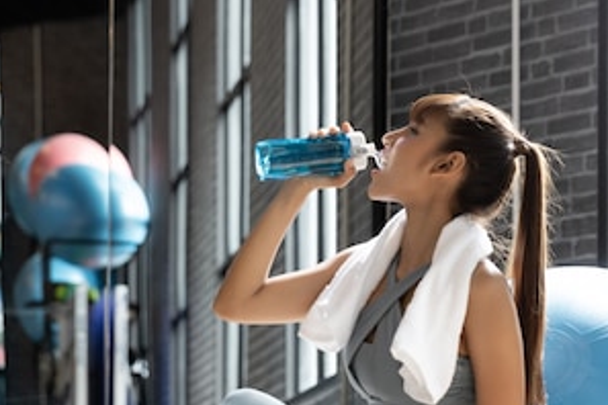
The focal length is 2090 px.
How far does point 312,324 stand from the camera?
12.1 ft

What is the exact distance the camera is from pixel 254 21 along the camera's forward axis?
25.9 feet

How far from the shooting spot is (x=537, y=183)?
3634mm

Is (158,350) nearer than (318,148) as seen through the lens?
No

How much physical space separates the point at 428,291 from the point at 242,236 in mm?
3645

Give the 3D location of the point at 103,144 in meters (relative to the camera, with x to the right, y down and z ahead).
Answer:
(-0.63, -0.18, 6.53)

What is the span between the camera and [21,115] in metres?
6.59

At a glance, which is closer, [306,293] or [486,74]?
[306,293]

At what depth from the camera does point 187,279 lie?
6.75 m

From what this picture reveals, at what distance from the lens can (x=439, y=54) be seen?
778 centimetres

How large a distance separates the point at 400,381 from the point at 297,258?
15.5 feet

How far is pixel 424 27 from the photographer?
25.7 ft

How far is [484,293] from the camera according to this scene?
349cm

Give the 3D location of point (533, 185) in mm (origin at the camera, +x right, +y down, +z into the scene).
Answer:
(395, -30, 3634)

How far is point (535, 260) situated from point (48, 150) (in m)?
3.14

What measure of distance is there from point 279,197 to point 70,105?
2.90m

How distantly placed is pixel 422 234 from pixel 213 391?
3.25 m

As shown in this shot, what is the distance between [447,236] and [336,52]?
138 inches

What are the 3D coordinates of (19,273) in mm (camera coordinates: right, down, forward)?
(-893, 221, 6524)

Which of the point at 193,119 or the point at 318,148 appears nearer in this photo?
the point at 318,148

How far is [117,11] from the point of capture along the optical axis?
6662 millimetres
